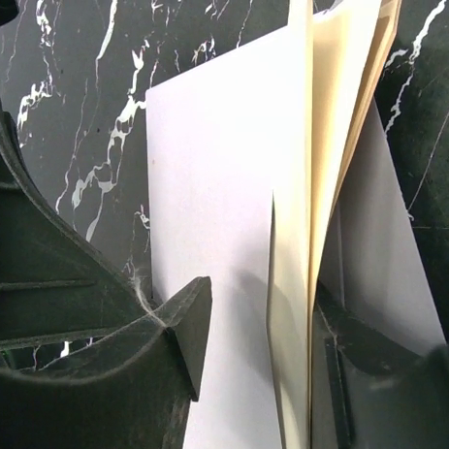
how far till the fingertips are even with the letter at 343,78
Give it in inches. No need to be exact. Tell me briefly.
1 inch more.
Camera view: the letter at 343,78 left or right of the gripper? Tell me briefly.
The letter at 343,78? right.
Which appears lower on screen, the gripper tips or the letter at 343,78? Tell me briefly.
The gripper tips are lower in the photo.
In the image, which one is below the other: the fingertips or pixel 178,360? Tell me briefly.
In the image, pixel 178,360 is below the fingertips.
